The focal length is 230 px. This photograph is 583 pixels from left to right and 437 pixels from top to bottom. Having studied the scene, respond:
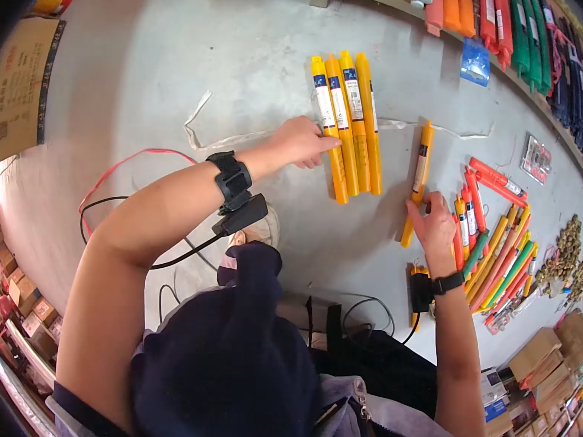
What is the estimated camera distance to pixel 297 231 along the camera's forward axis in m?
0.424

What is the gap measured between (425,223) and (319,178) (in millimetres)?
196

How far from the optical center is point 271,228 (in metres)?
0.392

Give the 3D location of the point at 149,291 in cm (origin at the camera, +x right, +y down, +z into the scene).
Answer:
(-40.0, 20.0, 52.7)

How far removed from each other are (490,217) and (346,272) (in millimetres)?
374

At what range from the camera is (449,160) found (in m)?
0.347

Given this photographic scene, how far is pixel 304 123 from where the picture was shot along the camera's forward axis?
28.4 centimetres

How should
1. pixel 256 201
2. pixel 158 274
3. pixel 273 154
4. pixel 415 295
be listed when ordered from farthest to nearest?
pixel 158 274
pixel 415 295
pixel 256 201
pixel 273 154

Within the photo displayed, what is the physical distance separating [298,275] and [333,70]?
393 mm

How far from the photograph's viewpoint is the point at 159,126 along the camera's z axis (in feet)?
1.176

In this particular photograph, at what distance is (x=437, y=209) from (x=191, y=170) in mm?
356

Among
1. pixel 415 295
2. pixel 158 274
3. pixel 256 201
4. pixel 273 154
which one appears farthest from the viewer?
pixel 158 274

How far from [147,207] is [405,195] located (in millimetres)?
391

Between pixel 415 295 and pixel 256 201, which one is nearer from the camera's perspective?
pixel 256 201

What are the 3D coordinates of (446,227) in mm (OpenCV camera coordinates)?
(248, 13, 308)

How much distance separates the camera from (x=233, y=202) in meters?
0.248

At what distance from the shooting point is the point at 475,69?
179 millimetres

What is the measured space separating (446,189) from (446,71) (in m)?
0.233

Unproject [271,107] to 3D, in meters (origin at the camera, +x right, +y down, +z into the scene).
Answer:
(-0.035, -0.180, 0.341)

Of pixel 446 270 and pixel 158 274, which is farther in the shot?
pixel 158 274

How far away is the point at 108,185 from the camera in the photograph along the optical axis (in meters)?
0.404

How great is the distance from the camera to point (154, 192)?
172 millimetres
